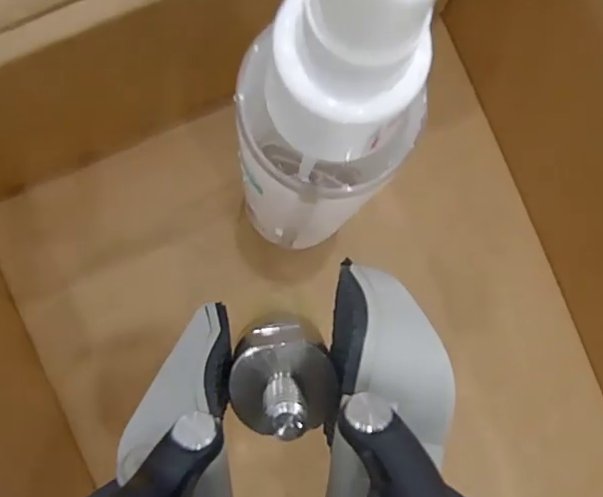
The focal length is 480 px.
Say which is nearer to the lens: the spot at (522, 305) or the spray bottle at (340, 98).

The spray bottle at (340, 98)

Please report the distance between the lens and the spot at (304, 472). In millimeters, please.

180 millimetres

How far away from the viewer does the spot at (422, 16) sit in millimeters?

62 millimetres

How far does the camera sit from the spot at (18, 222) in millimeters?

186 millimetres

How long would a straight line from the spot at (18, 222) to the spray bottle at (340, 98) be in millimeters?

160 millimetres

